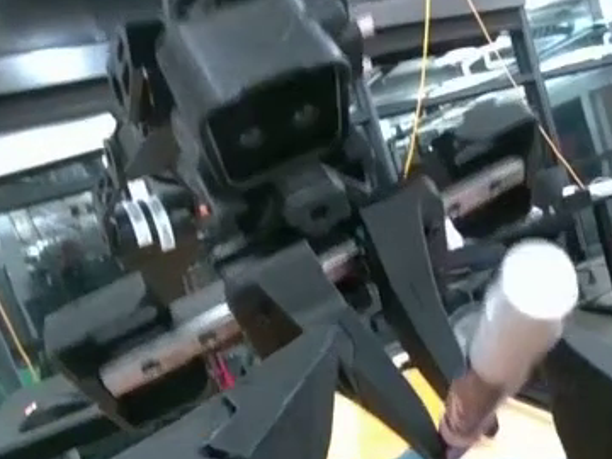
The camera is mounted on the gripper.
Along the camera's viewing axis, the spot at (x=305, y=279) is 17.3 cm out.
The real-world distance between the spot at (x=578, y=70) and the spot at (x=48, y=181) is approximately 403.9 cm.
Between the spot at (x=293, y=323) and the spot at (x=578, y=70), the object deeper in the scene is the spot at (x=578, y=70).
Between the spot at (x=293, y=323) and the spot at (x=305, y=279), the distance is 1.4 cm.
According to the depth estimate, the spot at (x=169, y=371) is 19.7 cm from the camera.
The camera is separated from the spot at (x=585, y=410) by 8.0 cm.
